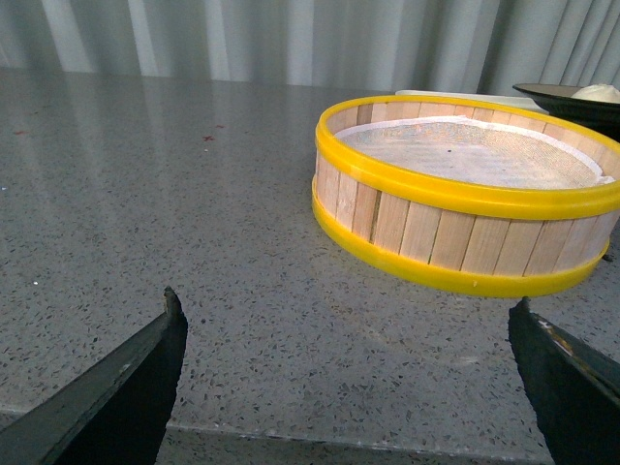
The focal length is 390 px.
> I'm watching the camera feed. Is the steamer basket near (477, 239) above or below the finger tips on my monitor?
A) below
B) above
B
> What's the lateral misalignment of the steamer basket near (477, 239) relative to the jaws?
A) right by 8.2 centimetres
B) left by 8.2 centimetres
A
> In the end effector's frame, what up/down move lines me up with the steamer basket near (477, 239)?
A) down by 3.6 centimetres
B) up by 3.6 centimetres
A
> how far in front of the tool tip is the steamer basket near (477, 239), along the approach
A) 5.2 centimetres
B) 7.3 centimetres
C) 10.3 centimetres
C
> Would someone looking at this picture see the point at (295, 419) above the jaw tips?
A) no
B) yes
A
